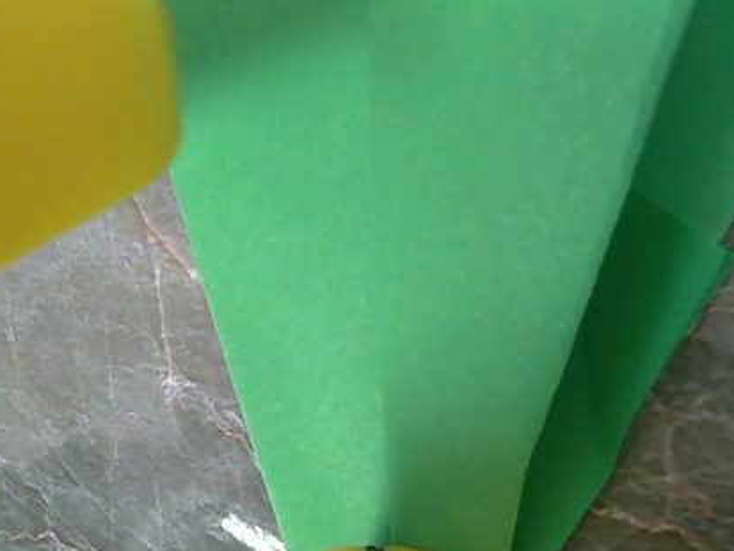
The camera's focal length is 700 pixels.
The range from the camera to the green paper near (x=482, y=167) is 7.5 centimetres.
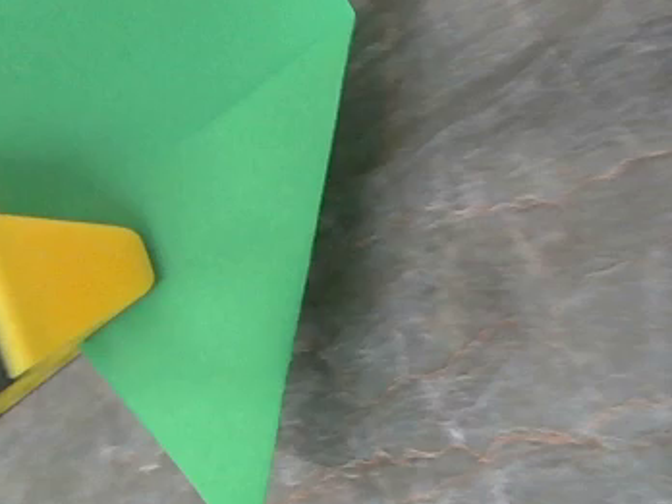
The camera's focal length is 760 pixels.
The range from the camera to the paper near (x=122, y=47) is 18.8 centimetres.
